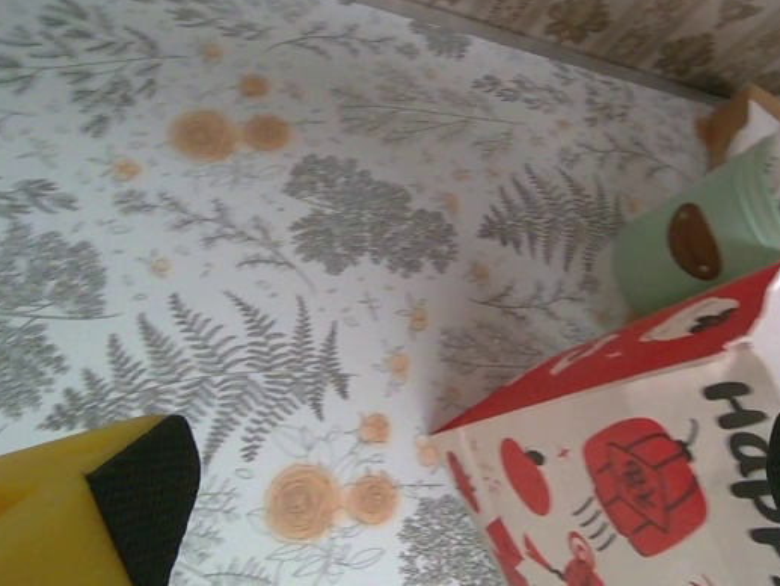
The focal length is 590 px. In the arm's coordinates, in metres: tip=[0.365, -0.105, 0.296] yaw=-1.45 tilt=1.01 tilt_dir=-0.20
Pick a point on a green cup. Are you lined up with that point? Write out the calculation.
Green cup: at (721, 230)
Going straight down, the gripper lands at: (256, 505)
Gap right in the picture ~ 0.268 m
Gap up in the picture ~ 0.169 m
Picture right, in the arm's axes = (cos(yaw), sin(yaw)) = (cos(-1.45), sin(-1.45)) = (0.121, -0.993)
Picture up, in the arm's axes = (-sin(yaw), cos(yaw)) = (0.993, 0.121)
Move = gap right * picture right + gap up * picture up = 0.268 * (0.121, -0.993) + 0.169 * (0.993, 0.121) = (0.200, -0.246) m
Goal = tip + move = (0.365, -0.105) + (0.200, -0.246) = (0.565, -0.351) m
Length of the move = sqrt(0.200**2 + (-0.246)**2) = 0.317 m
Lined up (within 0.02 m)? 0.317 >= 0.02, so no
